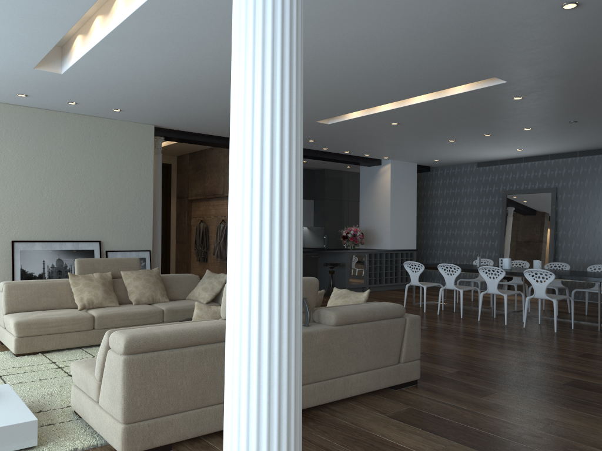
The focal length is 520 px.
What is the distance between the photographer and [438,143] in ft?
32.1

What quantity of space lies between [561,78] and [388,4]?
280 centimetres

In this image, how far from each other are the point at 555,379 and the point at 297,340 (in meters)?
4.30

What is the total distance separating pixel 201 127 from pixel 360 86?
336cm

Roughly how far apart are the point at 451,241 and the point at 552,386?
851 cm

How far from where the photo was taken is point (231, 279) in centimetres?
115

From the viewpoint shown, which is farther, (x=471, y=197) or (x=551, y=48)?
(x=471, y=197)

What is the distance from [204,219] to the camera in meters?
10.9

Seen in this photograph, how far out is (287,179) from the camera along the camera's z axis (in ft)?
3.72

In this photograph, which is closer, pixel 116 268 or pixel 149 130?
pixel 116 268

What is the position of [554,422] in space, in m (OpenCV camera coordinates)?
(1.73, 1.35, 3.56)

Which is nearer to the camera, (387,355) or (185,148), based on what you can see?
(387,355)

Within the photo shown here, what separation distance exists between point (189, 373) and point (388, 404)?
1.61 meters

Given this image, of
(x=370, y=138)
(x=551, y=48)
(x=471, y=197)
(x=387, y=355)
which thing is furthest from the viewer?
(x=471, y=197)

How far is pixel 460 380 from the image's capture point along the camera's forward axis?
15.0ft

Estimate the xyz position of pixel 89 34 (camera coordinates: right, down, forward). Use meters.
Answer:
(-2.01, -1.81, 4.95)

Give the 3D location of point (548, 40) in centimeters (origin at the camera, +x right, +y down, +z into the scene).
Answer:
(218, -163, 459)

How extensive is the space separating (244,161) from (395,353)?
3430mm

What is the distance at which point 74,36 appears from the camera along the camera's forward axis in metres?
5.34

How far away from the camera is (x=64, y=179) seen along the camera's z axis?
751cm

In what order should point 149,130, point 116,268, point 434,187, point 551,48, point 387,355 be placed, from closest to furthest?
1. point 387,355
2. point 551,48
3. point 116,268
4. point 149,130
5. point 434,187

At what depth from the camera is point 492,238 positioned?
39.0 ft

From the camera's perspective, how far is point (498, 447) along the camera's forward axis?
3.14m
